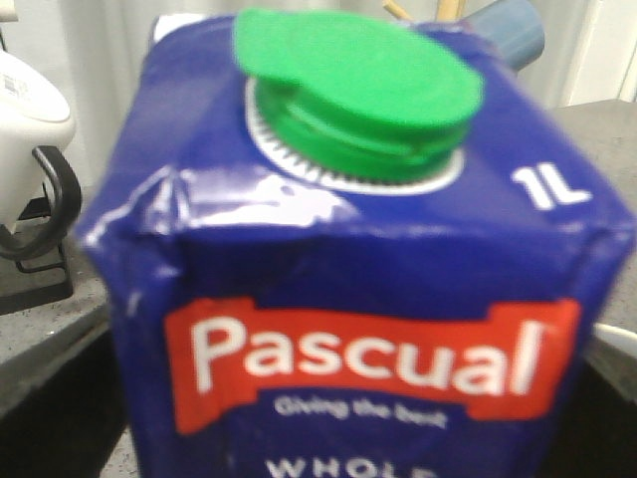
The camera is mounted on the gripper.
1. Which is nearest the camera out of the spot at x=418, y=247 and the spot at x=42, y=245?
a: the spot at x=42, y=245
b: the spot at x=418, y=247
b
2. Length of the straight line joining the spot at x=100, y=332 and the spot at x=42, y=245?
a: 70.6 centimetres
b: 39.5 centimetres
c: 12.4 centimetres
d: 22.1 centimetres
d
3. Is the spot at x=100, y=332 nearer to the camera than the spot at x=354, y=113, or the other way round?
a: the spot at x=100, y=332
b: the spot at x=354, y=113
b
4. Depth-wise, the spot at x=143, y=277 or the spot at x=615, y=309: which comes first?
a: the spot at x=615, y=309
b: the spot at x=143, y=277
b
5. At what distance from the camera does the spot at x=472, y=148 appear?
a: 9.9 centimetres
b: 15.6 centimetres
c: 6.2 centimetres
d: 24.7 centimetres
c
